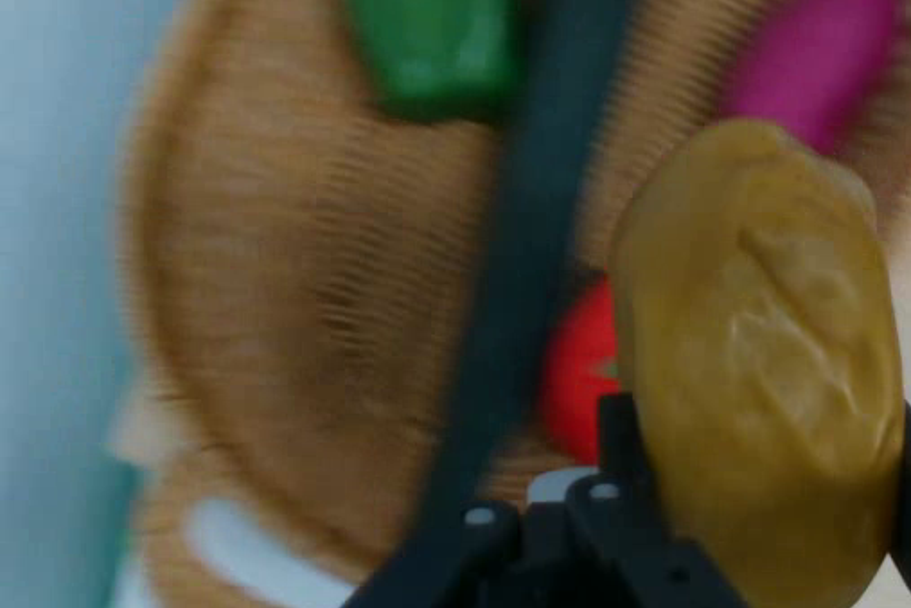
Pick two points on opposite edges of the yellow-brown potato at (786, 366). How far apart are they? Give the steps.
Actual size ~ 4.1 cm
Opposite edges: (631, 391), (899, 349)
Size in pixels = sqrt((899 - 631)**2 + (391 - 349)**2) = 271 px
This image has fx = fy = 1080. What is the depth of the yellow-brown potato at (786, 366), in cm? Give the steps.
Distance from the camera = focal length * actual size / size in pixels = 1080 * 4.1 / 271 = 16.3 cm
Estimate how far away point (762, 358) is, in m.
0.158
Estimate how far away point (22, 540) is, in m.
0.466
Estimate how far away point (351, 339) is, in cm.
44.1
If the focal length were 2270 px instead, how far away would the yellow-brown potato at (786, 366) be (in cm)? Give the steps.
Distance from the camera = focal length * actual size / size in pixels = 2270 * 4.1 / 271 = 34.3 cm
